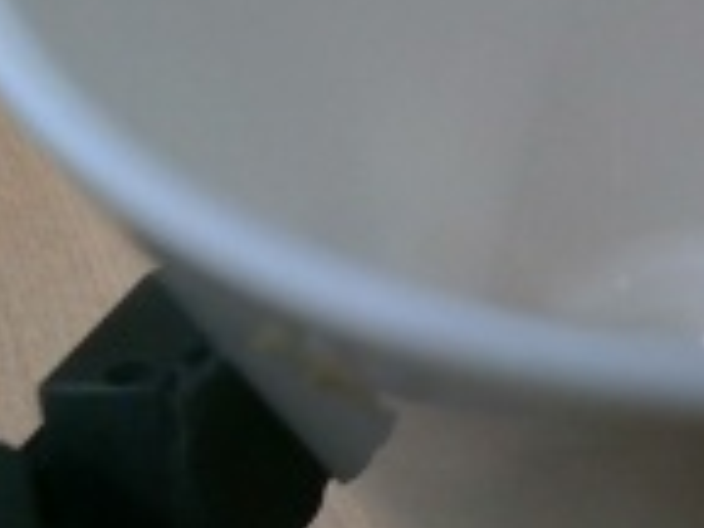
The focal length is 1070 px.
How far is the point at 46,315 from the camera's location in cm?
16.9

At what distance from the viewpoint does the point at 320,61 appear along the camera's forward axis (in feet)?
0.215

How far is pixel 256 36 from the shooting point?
60mm

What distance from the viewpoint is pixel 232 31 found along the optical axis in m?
0.058

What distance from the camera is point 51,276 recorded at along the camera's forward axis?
0.173 metres

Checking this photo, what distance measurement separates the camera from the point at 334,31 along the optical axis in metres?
0.066
